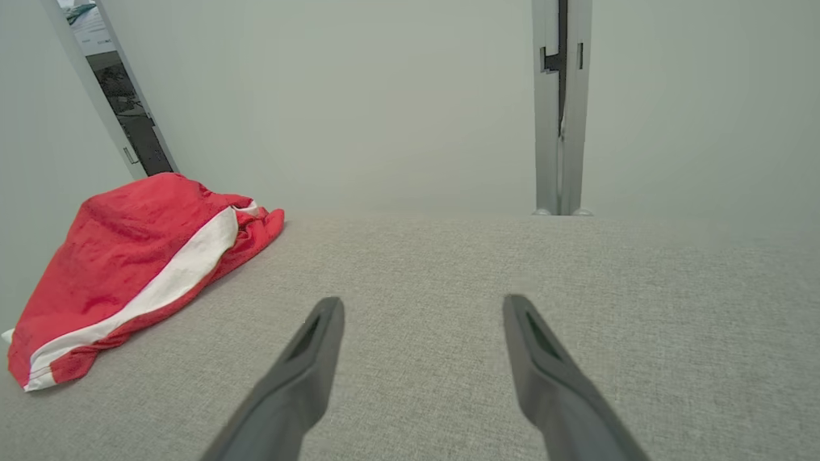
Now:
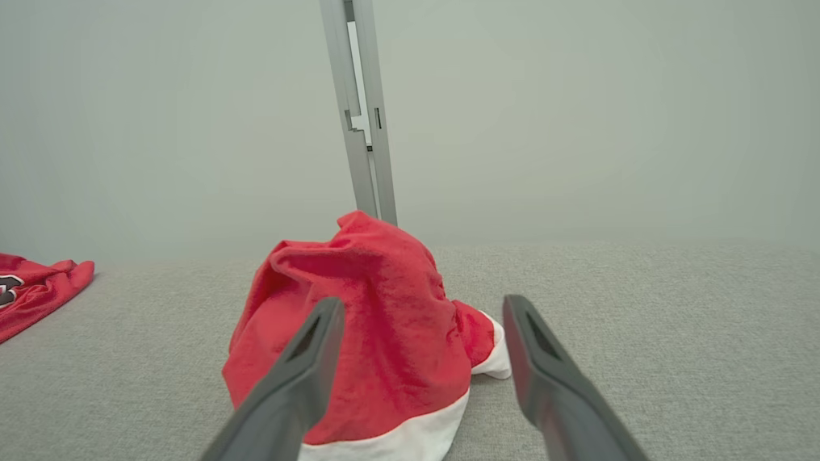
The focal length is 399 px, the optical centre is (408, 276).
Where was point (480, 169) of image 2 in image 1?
[712, 120]
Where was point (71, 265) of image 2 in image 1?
[264, 212]
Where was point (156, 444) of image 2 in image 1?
[372, 432]
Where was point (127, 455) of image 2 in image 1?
[342, 439]
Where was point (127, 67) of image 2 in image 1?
[311, 10]
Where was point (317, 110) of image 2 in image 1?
[507, 47]
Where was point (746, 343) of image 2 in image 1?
out of view
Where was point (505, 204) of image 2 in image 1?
[740, 167]
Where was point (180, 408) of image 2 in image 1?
[394, 392]
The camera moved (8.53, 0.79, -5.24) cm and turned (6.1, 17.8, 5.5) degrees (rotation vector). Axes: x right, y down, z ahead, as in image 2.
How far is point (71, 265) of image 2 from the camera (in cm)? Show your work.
Match in image 1: (264, 212)
Lens distortion: too large to triangulate
Estimated depth ≈ 50.0 cm
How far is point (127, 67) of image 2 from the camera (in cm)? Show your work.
Match in image 1: (311, 10)
Lens distortion: too large to triangulate
Estimated depth ≈ 70.5 cm
